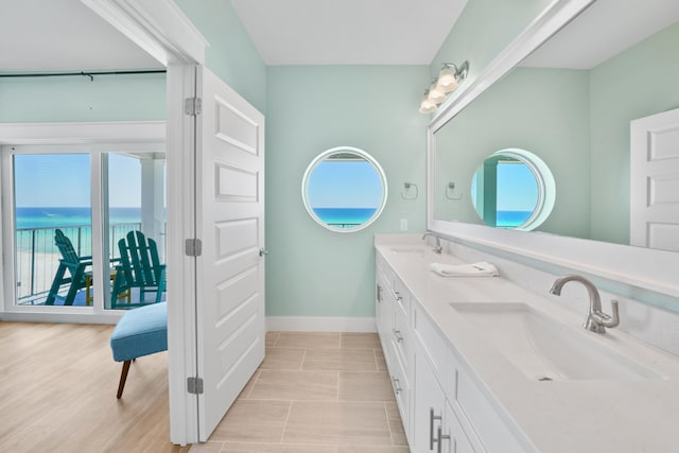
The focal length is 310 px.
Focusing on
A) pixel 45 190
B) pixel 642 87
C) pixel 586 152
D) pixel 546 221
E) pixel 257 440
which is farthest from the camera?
pixel 45 190

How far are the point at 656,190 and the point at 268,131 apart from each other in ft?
9.44

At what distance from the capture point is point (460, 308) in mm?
1237

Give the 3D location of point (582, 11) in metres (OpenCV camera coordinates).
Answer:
(0.84, -0.75, 1.08)

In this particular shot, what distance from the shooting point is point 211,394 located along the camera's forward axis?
1729 millimetres

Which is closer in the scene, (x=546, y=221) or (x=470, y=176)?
(x=546, y=221)

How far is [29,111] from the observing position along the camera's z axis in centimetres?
322

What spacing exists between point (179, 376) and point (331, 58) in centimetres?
284

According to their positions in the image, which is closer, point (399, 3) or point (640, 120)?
point (640, 120)

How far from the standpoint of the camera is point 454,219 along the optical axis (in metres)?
2.42

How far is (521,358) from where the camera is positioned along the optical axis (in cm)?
107

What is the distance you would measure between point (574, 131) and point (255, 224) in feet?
6.44

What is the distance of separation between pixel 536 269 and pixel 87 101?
4.14 metres

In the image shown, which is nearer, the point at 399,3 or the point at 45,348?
the point at 399,3

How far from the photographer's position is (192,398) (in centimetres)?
166

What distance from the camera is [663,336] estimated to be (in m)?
0.84

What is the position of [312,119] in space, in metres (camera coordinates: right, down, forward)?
(-0.27, -1.06, 3.10)

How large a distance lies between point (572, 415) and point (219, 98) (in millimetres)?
1973

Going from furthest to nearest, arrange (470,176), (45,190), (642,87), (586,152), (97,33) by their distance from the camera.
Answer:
(45,190) > (97,33) > (470,176) > (586,152) > (642,87)

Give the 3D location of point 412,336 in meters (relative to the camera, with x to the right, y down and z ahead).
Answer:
(0.33, 0.51, 1.44)

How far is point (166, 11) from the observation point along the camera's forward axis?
1.35 m

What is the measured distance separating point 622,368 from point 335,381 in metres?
1.82

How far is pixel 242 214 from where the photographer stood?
2.13 meters
